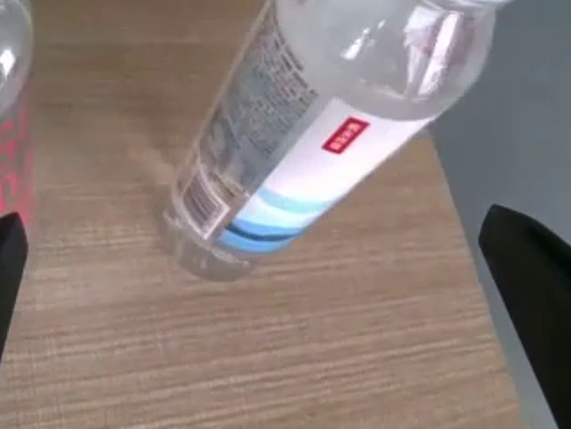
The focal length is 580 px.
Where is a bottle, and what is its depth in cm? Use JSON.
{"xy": [359, 63], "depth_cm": 13.8}
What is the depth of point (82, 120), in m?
0.294
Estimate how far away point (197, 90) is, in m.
0.321
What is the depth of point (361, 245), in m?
0.319
